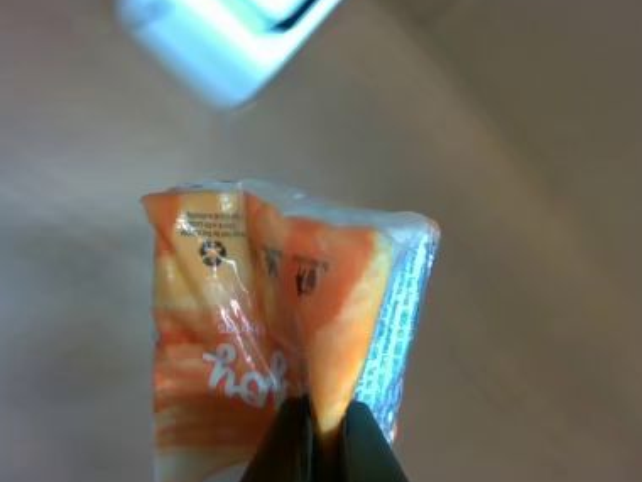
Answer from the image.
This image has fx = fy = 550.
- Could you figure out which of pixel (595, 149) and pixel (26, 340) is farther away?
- pixel (595, 149)
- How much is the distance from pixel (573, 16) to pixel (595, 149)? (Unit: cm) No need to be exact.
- approx. 11cm
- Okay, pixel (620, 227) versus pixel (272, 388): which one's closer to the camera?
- pixel (272, 388)
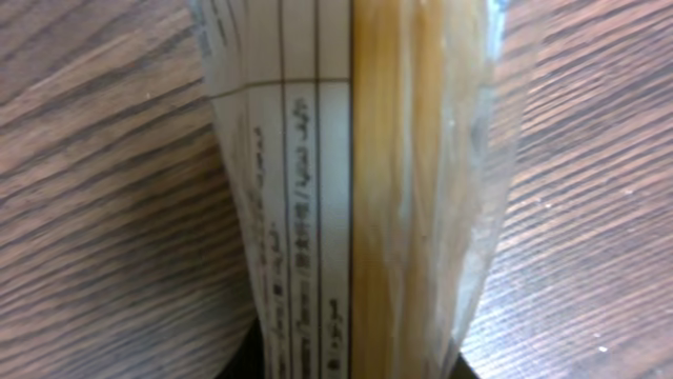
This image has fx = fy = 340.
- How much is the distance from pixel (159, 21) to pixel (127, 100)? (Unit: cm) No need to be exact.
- approx. 2cm
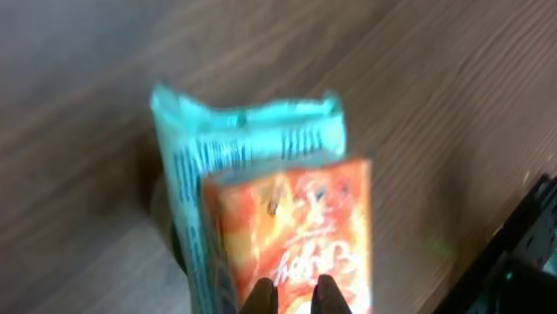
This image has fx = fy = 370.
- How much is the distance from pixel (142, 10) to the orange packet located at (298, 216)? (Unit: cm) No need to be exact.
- approx. 15cm
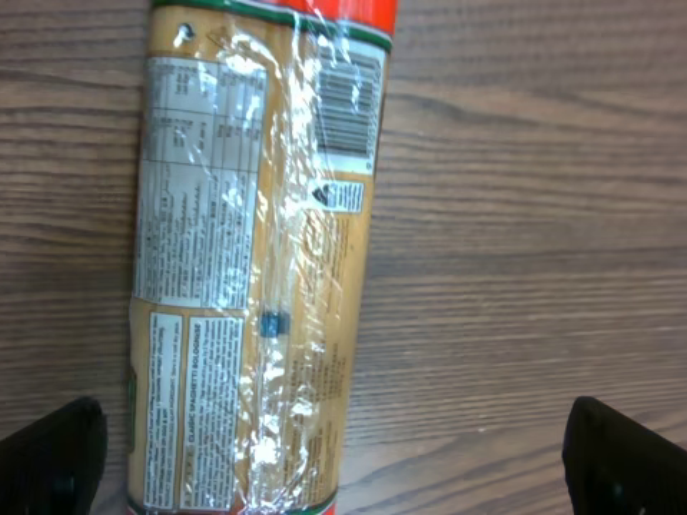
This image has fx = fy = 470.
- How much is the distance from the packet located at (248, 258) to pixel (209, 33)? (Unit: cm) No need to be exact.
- approx. 7cm
